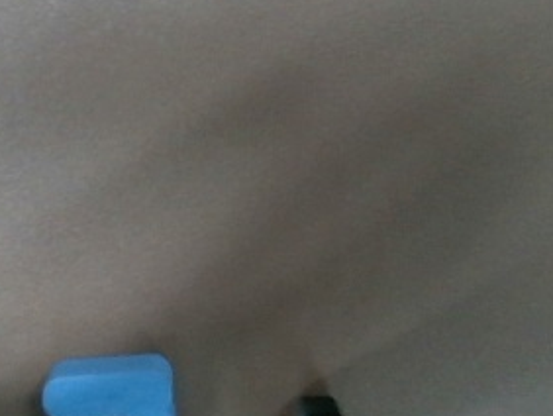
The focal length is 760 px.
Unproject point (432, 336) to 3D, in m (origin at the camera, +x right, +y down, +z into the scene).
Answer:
(0.029, 0.024, 0.155)

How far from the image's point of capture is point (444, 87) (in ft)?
0.47

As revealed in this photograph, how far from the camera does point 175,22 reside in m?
0.13

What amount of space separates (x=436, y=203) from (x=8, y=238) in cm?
8.0

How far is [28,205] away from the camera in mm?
135

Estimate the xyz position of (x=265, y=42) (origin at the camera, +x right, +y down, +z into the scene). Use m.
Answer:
(-0.002, -0.030, 0.135)

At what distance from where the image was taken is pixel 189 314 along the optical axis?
14.6cm

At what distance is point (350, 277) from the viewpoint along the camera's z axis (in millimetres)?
149

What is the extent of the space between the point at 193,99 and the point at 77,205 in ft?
0.09

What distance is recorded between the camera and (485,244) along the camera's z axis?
0.15 metres

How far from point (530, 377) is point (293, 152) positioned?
0.07m

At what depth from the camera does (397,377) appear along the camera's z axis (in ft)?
0.51

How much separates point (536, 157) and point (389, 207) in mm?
29

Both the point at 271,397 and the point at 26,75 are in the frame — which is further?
the point at 271,397

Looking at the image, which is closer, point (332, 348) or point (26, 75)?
point (26, 75)

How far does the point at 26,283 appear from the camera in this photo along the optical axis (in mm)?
139

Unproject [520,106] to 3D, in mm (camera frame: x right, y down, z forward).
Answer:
(44, -19, 146)

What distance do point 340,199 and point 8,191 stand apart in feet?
0.20

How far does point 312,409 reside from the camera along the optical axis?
152 millimetres

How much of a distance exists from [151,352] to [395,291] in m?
0.05
